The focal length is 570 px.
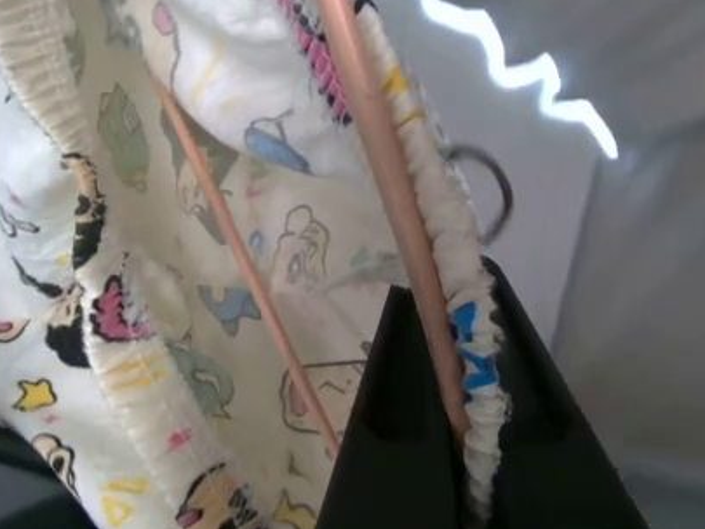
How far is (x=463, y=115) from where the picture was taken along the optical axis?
1.346 m

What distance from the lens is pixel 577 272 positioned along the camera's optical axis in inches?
54.94

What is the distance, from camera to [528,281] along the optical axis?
1.368 m

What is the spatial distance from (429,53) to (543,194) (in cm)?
44.7

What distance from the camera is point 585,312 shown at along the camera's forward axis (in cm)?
131.2

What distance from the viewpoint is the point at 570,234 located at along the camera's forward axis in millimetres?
1431

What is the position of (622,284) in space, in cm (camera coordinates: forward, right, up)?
(126.3, 62.6, -4.6)

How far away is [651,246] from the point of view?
124.2cm

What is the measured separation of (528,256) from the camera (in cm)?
136.1

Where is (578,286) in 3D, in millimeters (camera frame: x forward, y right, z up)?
(1372, 566, -55)

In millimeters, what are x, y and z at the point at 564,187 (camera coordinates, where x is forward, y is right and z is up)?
(1433, 551, 201)

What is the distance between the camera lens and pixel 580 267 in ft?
4.582

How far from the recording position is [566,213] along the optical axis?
1.427 m
